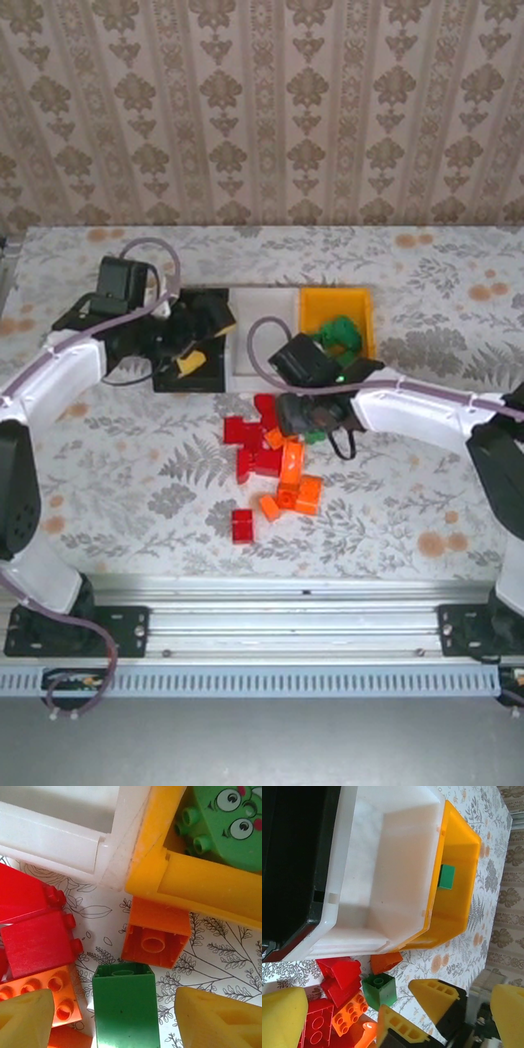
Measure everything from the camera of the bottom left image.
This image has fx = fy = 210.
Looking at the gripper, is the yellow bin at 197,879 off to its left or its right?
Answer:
right
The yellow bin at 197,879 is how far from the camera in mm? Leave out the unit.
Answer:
93
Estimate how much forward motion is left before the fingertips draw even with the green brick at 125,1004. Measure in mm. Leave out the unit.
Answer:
7
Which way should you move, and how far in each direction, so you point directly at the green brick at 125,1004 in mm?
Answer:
right by 6; down by 12
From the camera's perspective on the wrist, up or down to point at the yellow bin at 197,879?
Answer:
up
